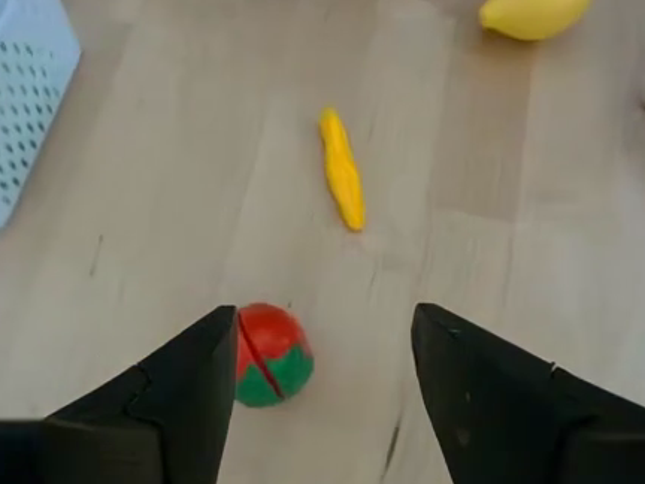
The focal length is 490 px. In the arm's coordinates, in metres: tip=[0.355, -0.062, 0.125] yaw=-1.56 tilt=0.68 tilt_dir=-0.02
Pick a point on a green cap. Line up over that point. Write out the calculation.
Green cap: pixel (270, 353)
Spot straight below the gripper: (292, 366)
Error right in the image: about -0.009 m
Error up in the image: about 0.004 m
Image right, in the arm's axes = (cos(yaw), sin(yaw)) = (cos(-1.56), sin(-1.56)) = (0.011, -1.000)
Image up, in the arm's axes = (-sin(yaw), cos(yaw)) = (1.000, 0.011)
Move = error right * image right + error up * image up = -0.009 * (0.011, -1.000) + 0.004 * (1.000, 0.011) = (0.004, 0.009) m
New position = tip + move = (0.355, -0.062) + (0.004, 0.009) = (0.359, -0.053) m
Length of the move = sqrt(0.004^2 + 0.009^2) = 0.010 m
Lined up before moving (within 0.02 m)? 0.010 < 0.02, so yes
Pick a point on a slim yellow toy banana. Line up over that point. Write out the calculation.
Slim yellow toy banana: pixel (342, 169)
Spot straight below the gripper: (292, 366)
Error right in the image: about 0.028 m
Error up in the image: about 0.101 m
Image right, in the arm's axes = (cos(yaw), sin(yaw)) = (cos(-1.56), sin(-1.56)) = (0.011, -1.000)
Image up, in the arm's axes = (-sin(yaw), cos(yaw)) = (1.000, 0.011)
Move = error right * image right + error up * image up = 0.028 * (0.011, -1.000) + 0.101 * (1.000, 0.011) = (0.101, -0.027) m
New position = tip + move = (0.355, -0.062) + (0.101, -0.027) = (0.456, -0.089) m
Length of the move = sqrt(0.101^2 + (-0.027)^2) = 0.105 m
Lined up before moving (within 0.02 m)? 0.105 >= 0.02, so no
